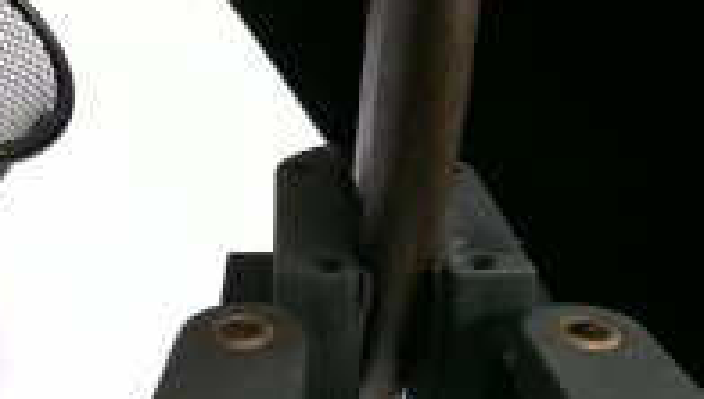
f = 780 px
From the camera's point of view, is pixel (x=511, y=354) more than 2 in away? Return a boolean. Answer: true
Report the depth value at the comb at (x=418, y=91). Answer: Looks like 3.1 in.
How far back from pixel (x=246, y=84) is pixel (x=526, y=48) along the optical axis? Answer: About 21.9 in further away.
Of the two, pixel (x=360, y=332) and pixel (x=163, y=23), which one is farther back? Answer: Pixel (x=163, y=23) is further.
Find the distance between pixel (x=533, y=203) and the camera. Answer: Estimated at 43.7 in.
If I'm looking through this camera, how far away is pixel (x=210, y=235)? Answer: Its depth is about 16.1 in.
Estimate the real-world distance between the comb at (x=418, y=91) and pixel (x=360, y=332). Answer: About 1.1 in apart.
